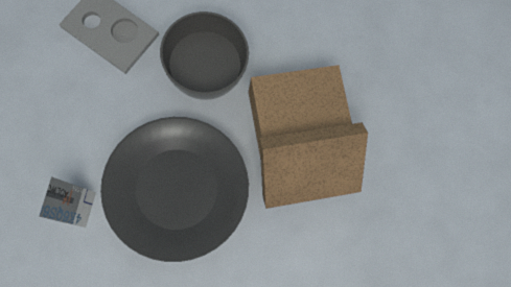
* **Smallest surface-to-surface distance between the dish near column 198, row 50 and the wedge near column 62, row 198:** 0.150 metres
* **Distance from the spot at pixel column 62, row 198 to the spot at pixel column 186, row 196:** 0.133 metres
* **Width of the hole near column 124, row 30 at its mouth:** 0.032 metres
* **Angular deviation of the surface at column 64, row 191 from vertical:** 20°
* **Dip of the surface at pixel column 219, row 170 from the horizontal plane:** 25°
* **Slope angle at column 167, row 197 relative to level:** 0°
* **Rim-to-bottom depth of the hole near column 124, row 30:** 0.008 metres
